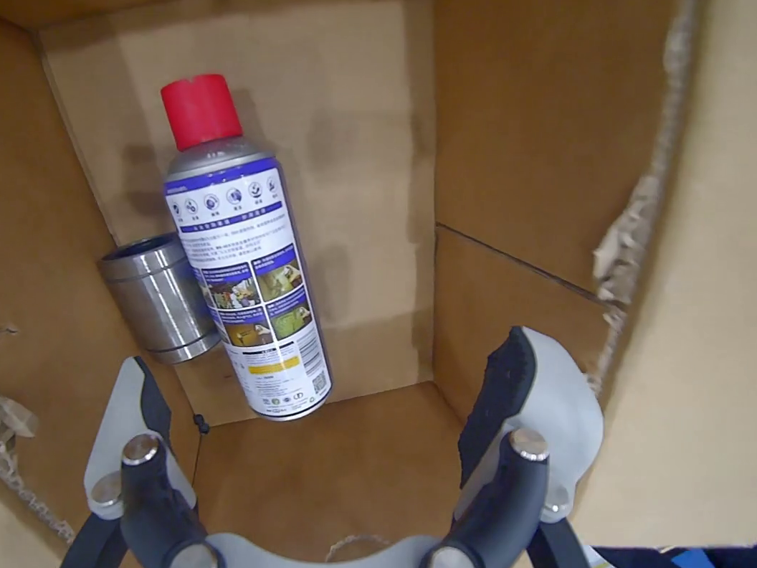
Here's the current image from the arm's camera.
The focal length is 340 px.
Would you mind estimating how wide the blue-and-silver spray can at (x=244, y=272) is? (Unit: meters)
0.059 m
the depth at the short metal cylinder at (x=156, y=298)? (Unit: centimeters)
19.3 cm
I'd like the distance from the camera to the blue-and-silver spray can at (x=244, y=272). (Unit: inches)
6.9 in
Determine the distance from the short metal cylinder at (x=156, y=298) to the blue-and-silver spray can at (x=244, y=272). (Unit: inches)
2.3 in
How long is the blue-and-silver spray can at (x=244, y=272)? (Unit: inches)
7.6 in
